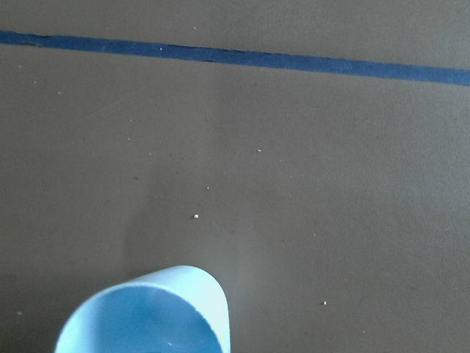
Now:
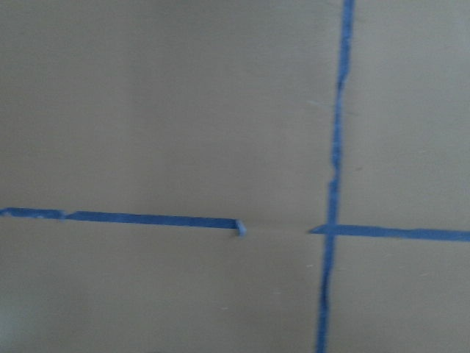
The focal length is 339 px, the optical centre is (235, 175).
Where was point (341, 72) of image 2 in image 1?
out of view
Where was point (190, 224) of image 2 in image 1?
out of view
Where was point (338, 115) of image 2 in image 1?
out of view
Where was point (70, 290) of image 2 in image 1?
out of view
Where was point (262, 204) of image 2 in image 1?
out of view
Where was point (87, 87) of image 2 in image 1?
out of view
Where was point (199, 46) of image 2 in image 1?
out of view
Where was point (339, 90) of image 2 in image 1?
out of view
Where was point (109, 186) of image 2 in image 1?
out of view
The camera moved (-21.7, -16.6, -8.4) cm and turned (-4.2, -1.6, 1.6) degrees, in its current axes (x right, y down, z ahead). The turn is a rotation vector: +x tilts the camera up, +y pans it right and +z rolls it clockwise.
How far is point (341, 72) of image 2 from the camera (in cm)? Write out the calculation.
Match in image 1: out of view, so can't triangulate
Depth by eye ≈ 31.3 cm
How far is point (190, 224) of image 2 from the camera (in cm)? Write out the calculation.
Match in image 1: out of view, so can't triangulate
Depth by eye ≈ 33.3 cm
